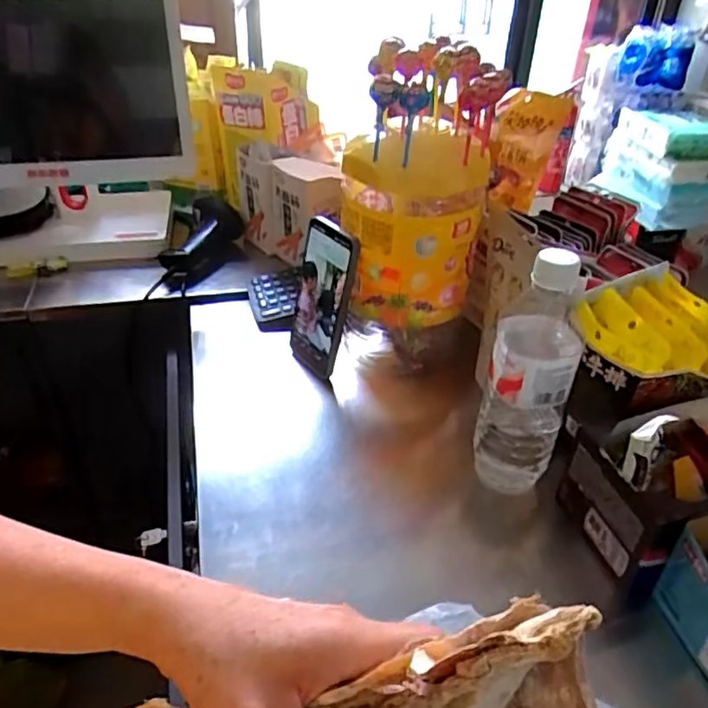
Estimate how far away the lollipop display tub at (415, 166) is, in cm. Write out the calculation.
Edge pixels: (446, 37), (386, 327)
Actual size ~ 28.9 cm
Size in pixels = sqrt((446 - 386)**2 + (327 - 37)**2) = 296 px
Focal length ~ 610 px
Distance from the camera = focal length * actual size / size in pixels = 610 * 28.9 / 296 = 59.6 cm
